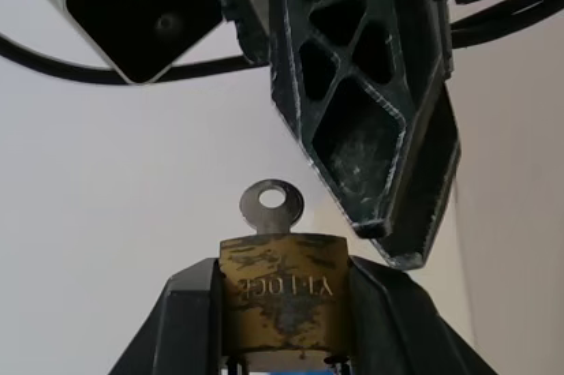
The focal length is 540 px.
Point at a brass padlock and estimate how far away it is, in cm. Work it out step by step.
Location: (287, 322)
Opposite edges: (282, 181), (288, 369)
Apparent size = √((288 - 282)² + (369 - 181)²) = 188 px
True size ≈ 3.3 cm
Distance from the camera = focal length × true size / apparent size = 540 × 3.3 / 188 = 9.5 cm
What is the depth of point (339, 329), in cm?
8.9
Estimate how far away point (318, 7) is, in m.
0.08
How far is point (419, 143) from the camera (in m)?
0.08
